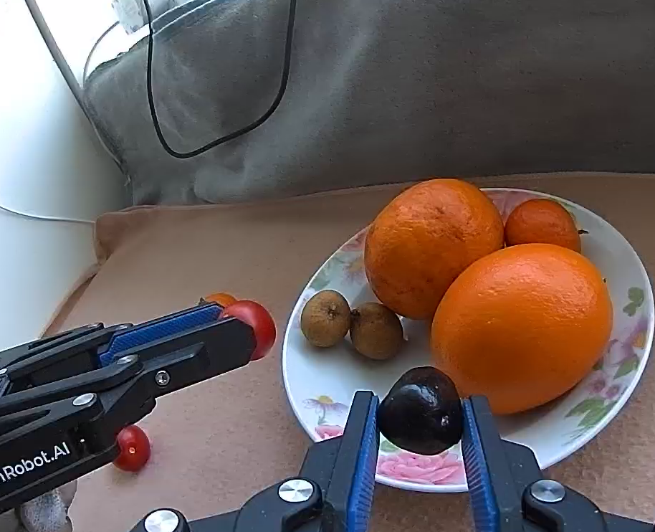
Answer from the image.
So how far away from us is the dark round fruit at column 421, row 420 in this picture?
[A] 106 mm
[B] 70 mm
A
Estimate how far from the lens the floral plate at column 638, row 302 is.
[A] 327 mm
[B] 153 mm
B
how far away is the small mandarin at column 542, row 224 from the camera in this shot
[A] 106 mm
[B] 183 mm
B
Estimate how far from the lens point column 354, row 50 is.
[A] 130 mm
[B] 250 mm
B
Which is further off, point column 165, row 285 or point column 177, row 32?
[A] point column 165, row 285
[B] point column 177, row 32
A
What's the range from the camera to point column 177, row 471?
[A] 157 mm
[B] 234 mm
B
